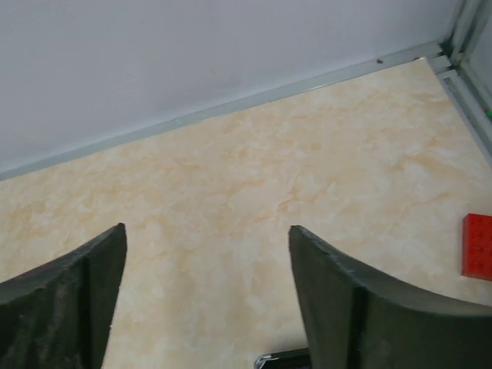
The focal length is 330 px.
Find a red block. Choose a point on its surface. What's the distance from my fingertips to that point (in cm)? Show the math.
Where the fingertips would meet: pixel (207, 232), depth: about 14.9 cm
Red block: pixel (483, 227), depth: about 33.9 cm
Ahead = object depth - fingertip depth = 33.9 - 14.9 = 19.0 cm
Right of the fingertips: about 28.0 cm
Down from the fingertips: about 2.1 cm
Distance = sqrt(ahead^2 + right^2 + down^2) = sqrt(19.0^2 + 28.0^2 + 2.1^2) = 33.9 cm
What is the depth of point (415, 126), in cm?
42.9
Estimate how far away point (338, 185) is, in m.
0.425
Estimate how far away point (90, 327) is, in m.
0.105
